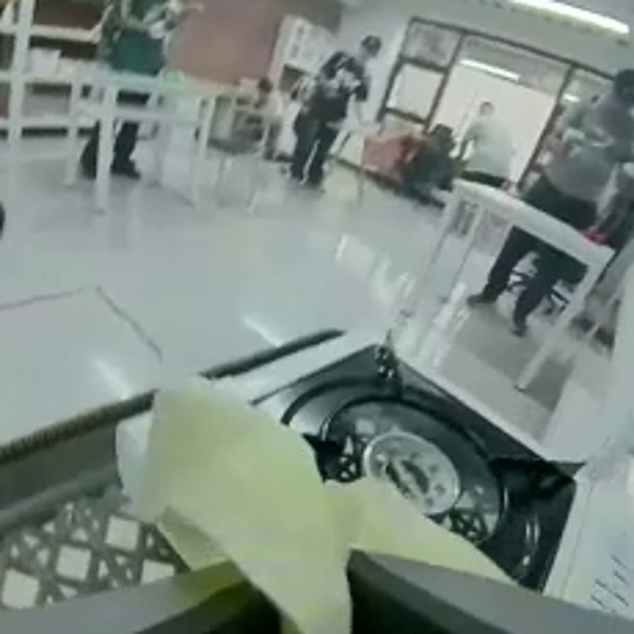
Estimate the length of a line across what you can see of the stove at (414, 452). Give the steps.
Actual span ≈ 21.6 cm
Edges: (301, 379), (558, 545)
Apparent span = √((558 − 301)² + (545 − 379)²) = 306 px
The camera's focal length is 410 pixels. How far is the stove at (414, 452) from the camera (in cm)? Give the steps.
Distance = focal length × actual span / apparent span = 410 × 21.6 / 306 = 28.9 cm
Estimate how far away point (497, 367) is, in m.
2.077
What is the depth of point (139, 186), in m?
2.838
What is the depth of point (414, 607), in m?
0.076
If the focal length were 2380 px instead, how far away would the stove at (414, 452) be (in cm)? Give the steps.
Distance = focal length × actual span / apparent span = 2380 × 21.6 / 306 = 168.0 cm
